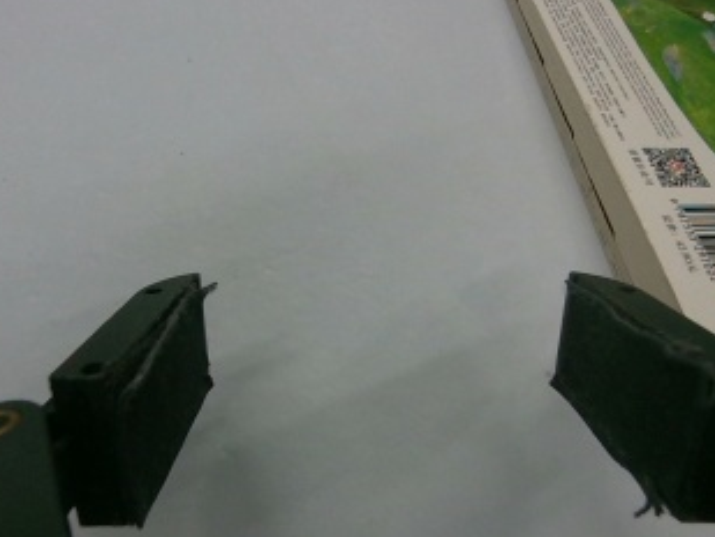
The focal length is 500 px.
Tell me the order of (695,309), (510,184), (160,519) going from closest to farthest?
(160,519) < (695,309) < (510,184)

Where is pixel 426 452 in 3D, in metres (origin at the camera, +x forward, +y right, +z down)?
(0.113, 0.015, 0.041)

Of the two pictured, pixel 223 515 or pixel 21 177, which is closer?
pixel 223 515

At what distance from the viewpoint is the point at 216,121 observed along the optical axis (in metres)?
0.153

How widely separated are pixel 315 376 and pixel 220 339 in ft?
0.080

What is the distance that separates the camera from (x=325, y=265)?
0.436 ft

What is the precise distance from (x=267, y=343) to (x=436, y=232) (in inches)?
2.22

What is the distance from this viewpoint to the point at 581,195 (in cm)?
15.5

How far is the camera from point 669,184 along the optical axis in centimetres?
14.4

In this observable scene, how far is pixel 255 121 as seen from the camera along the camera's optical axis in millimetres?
155

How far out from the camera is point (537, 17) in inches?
7.19

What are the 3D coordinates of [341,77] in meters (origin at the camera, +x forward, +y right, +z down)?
(0.169, -0.006, -0.064)

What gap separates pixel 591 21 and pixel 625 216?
0.085 m

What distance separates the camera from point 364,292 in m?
0.130

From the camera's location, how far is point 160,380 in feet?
0.241

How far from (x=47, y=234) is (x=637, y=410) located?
13.7 centimetres

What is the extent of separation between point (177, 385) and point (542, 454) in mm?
83

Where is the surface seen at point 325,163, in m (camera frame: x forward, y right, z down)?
(0.150, -0.010, -0.031)

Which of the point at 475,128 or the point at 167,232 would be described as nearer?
the point at 167,232

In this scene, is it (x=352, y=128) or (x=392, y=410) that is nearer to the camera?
(x=392, y=410)

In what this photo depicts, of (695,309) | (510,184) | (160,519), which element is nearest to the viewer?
(160,519)

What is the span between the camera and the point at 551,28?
177 mm

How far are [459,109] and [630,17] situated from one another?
0.078 m
